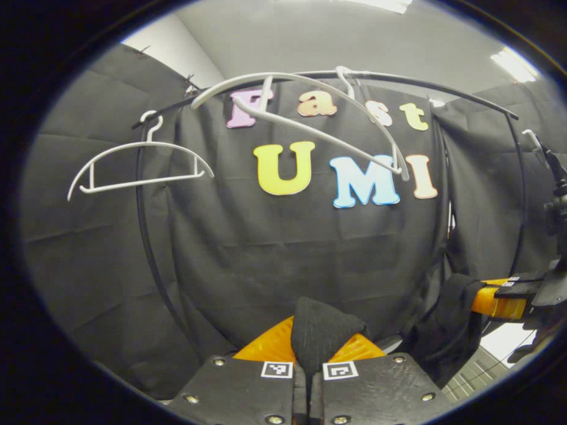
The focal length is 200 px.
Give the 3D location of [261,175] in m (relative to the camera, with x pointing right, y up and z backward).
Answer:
(-0.116, 0.220, -0.989)

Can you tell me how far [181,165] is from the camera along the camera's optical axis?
0.969 metres

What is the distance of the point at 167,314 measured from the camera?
2.306 feet

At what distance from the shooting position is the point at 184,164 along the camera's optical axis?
97.1 cm

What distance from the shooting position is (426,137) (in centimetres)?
89.3

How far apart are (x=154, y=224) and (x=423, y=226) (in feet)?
4.429

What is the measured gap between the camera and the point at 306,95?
105.4 cm

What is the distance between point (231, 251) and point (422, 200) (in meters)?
1.028

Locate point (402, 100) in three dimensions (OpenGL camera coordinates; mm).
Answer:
(819, 937, -988)

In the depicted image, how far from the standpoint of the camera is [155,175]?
2.776ft

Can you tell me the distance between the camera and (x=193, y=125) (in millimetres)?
1027

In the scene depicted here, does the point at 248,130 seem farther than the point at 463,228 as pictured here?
Yes

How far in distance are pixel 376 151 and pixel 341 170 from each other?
25.3cm

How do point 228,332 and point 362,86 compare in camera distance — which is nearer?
point 228,332

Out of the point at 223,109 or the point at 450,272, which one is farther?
the point at 223,109

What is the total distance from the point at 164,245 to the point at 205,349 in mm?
702

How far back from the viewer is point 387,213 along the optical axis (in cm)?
88.0
